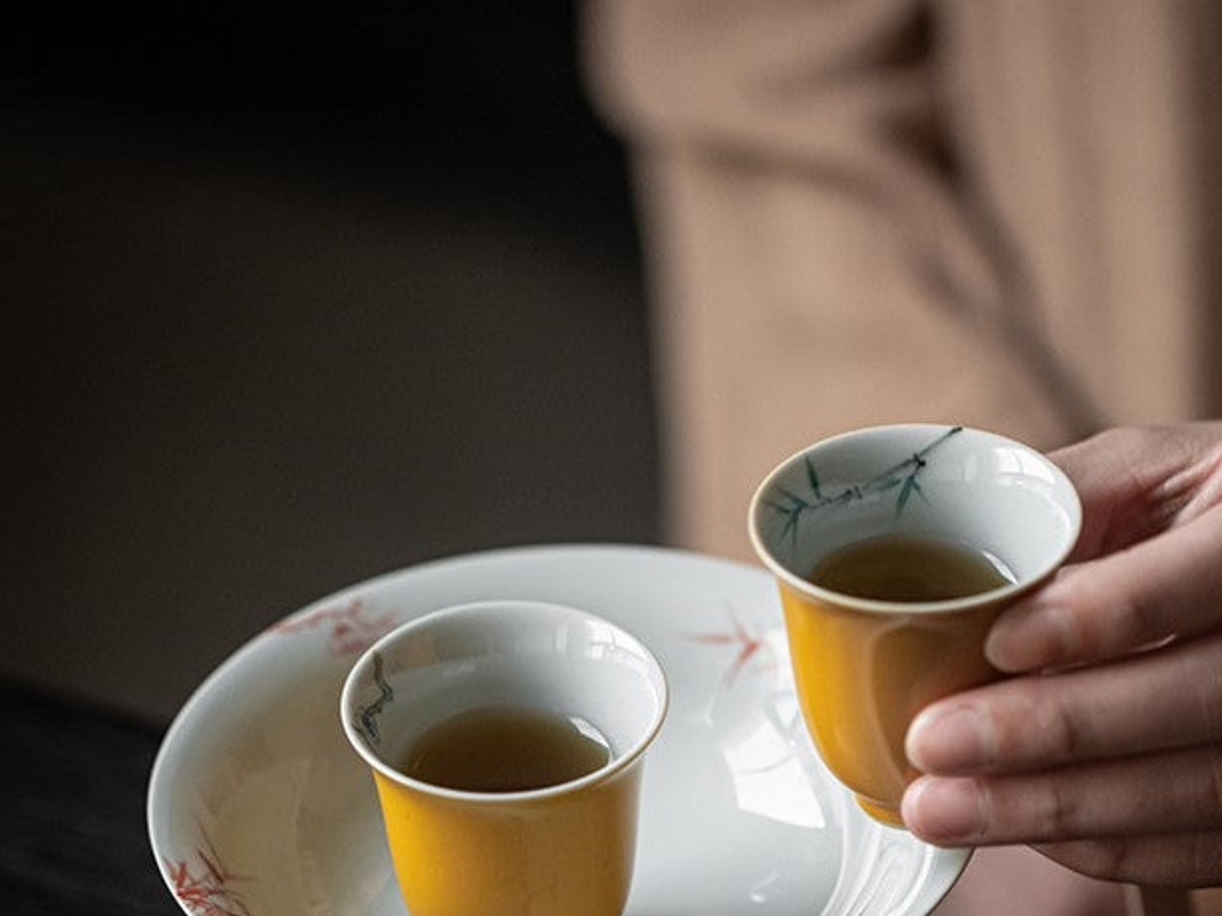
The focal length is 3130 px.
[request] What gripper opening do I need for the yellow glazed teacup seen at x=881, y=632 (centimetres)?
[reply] 6.8
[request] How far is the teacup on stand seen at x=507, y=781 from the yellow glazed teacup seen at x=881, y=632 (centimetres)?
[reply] 9.1
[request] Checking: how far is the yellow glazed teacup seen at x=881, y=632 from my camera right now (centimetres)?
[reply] 55.6
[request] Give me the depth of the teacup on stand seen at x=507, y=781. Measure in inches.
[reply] 23.9
